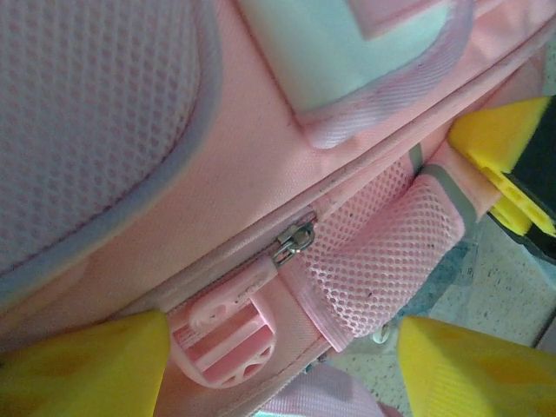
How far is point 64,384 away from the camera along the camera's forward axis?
0.058m

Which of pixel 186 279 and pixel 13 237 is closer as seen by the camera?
pixel 13 237

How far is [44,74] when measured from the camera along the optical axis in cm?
5.8

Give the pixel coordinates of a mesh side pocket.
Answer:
(381, 260)

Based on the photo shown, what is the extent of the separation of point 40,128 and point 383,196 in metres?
0.111

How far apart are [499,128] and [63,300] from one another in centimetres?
16.8

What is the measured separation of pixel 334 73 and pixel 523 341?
31.6cm

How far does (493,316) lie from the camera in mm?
259

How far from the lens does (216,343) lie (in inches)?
4.11

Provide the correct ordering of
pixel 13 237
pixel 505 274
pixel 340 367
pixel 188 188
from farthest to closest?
pixel 505 274 > pixel 340 367 > pixel 188 188 > pixel 13 237

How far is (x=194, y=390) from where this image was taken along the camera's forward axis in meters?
0.109

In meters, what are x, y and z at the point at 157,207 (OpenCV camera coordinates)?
(-0.029, 0.000, 0.082)

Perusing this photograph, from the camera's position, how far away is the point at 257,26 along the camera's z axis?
0.080m

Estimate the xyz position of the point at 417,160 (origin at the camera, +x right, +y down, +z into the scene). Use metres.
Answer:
(0.059, -0.020, 0.143)

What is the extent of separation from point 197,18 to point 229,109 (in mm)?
22

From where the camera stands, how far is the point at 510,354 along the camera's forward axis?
6.9 cm

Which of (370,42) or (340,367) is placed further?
(340,367)

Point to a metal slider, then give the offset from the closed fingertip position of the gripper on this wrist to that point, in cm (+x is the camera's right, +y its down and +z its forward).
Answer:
(296, 241), offset (0.5, -2.4, 1.4)

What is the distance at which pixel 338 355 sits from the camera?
18.7 centimetres
